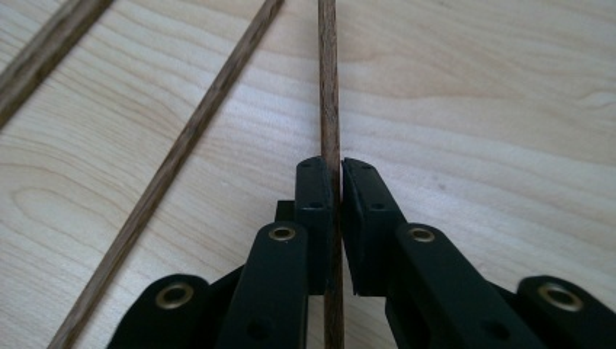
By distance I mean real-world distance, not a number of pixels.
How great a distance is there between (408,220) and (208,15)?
0.134m

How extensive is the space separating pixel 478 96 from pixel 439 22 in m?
0.044

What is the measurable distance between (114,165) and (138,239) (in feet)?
0.109

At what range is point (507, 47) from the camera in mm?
155

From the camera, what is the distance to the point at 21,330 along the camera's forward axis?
4.28 inches

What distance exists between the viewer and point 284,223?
0.074 meters

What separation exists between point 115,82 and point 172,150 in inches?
1.73

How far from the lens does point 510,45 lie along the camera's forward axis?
0.156m

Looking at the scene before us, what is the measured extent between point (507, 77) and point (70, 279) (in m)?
0.204

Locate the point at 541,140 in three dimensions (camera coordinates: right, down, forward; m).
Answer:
(0.104, -0.015, 0.140)

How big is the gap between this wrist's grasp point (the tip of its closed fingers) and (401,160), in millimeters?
40

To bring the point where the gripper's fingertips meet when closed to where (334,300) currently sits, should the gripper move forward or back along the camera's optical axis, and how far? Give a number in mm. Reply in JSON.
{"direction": "back", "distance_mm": 25}

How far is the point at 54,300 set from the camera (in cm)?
11.2

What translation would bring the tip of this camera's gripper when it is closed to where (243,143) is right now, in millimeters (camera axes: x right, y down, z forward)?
(-36, -20, 21)

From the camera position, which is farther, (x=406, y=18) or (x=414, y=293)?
(x=406, y=18)

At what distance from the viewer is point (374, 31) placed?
0.155m

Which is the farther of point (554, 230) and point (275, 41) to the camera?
point (275, 41)

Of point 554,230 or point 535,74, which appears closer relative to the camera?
point 554,230

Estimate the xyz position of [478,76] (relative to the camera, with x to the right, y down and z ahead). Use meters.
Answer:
(0.081, -0.046, 0.149)

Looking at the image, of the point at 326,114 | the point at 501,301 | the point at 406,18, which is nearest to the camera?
the point at 501,301

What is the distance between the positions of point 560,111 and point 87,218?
8.21 inches

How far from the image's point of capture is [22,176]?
0.125m

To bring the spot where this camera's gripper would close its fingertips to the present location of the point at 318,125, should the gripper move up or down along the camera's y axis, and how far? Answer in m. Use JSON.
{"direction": "up", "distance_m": 0.028}

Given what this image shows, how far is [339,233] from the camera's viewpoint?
95 mm

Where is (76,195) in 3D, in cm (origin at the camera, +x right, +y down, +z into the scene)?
(-9.1, 0.8, 12.4)

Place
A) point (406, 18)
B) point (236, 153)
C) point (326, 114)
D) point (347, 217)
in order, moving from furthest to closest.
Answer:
point (406, 18), point (236, 153), point (326, 114), point (347, 217)

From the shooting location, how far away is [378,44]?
5.99 inches
